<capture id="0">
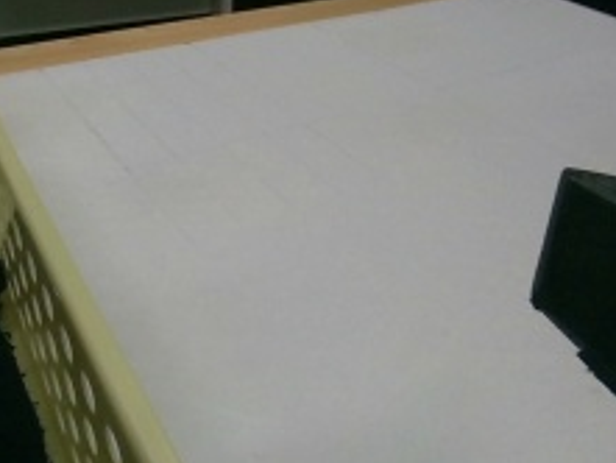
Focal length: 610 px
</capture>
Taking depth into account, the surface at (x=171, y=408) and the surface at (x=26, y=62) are 33.2 cm apart.
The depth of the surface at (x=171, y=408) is 20.4 cm.
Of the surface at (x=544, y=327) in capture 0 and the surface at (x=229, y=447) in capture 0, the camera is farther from the surface at (x=544, y=327) in capture 0.
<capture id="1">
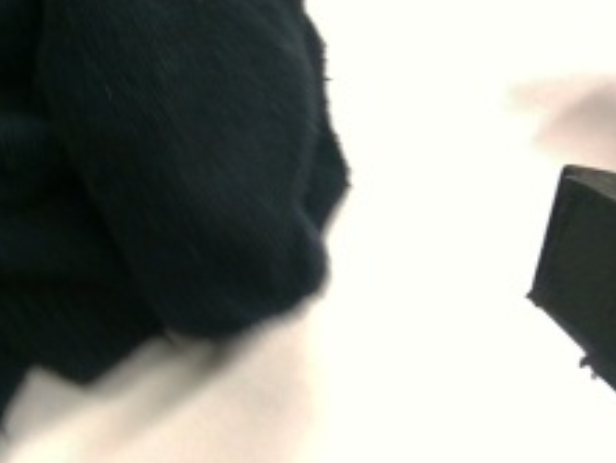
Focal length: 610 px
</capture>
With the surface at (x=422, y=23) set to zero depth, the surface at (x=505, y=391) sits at -17.9 cm.
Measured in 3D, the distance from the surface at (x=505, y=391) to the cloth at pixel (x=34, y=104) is 15.7 cm.
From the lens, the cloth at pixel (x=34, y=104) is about 14.4 cm away.
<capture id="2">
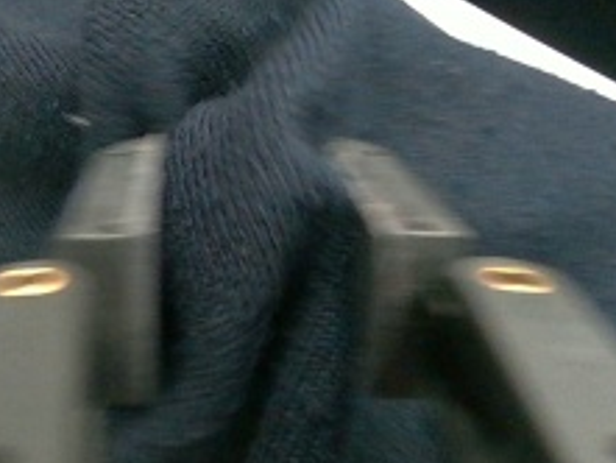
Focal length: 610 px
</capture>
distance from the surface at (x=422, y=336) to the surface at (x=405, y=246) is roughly 1.4 cm
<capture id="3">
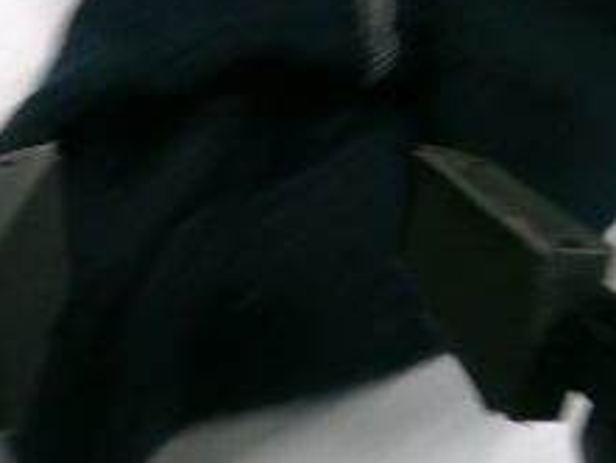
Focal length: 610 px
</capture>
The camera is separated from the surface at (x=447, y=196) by 10.2 cm.
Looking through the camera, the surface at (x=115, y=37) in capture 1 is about 13.0 cm away.
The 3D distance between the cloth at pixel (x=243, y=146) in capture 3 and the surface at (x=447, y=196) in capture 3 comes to 9.2 cm.
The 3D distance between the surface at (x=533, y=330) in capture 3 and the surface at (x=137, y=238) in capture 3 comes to 10.2 cm.
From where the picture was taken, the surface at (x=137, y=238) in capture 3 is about 15.4 cm away.
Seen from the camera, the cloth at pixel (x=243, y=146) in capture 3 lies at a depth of 18.2 cm.
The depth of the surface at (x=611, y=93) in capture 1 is 35.2 cm.
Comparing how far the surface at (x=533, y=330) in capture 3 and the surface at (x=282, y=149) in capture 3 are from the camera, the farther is the surface at (x=282, y=149) in capture 3.
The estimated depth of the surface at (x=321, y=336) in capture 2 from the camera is 11.0 cm.
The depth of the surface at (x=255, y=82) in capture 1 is 14.7 cm.
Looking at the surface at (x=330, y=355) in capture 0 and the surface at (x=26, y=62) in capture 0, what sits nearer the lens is the surface at (x=330, y=355) in capture 0.
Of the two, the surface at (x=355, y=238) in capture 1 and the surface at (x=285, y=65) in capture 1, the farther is the surface at (x=355, y=238) in capture 1.
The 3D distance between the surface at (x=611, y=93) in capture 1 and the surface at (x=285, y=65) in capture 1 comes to 26.2 cm.
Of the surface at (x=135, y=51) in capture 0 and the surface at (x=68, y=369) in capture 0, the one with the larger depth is the surface at (x=135, y=51) in capture 0.
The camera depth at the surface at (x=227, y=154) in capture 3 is 17.7 cm.
